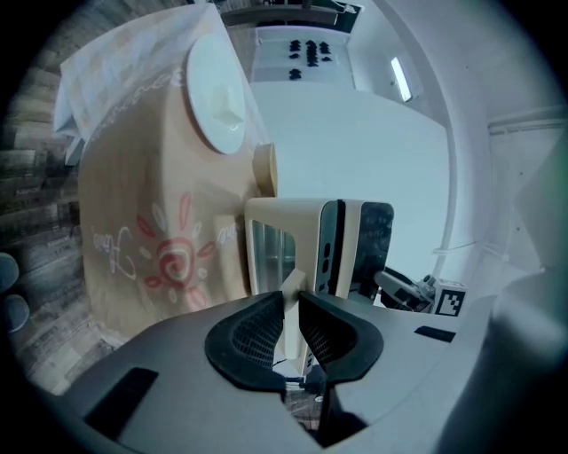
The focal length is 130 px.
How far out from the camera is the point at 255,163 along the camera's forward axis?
0.282 meters

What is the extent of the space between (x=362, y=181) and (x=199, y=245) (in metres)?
0.749

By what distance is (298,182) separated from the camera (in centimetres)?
63.8

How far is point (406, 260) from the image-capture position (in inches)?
28.76

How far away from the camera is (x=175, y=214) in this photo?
9.3 centimetres

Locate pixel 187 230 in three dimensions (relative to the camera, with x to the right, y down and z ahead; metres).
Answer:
(-0.092, 0.005, 0.108)

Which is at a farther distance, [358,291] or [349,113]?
[349,113]

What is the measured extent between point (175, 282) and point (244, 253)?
0.145 m

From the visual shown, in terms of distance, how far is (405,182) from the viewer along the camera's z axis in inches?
24.51

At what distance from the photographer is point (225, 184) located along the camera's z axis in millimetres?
176

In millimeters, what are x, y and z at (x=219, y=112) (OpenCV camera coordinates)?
(-79, -134, 120)

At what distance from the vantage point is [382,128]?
22.10 inches

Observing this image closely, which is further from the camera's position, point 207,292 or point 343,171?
point 343,171

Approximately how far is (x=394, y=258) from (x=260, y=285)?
3.012 feet

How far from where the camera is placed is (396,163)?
60.2 cm

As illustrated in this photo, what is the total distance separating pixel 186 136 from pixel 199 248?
11.0 centimetres

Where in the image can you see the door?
[268,258]
